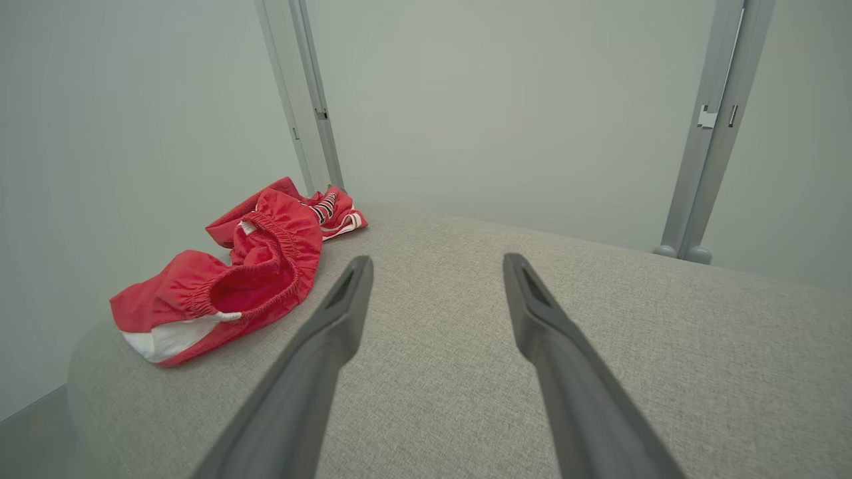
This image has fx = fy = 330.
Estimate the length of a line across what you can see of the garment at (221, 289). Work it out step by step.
Real size ≈ 32.5 cm
Edges: (138, 352), (347, 195)
Size in the image = √((347 − 138)² + (352 − 195)²) = 261 px
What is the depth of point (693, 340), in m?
0.252
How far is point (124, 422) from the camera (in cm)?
26.7
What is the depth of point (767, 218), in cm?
51.6
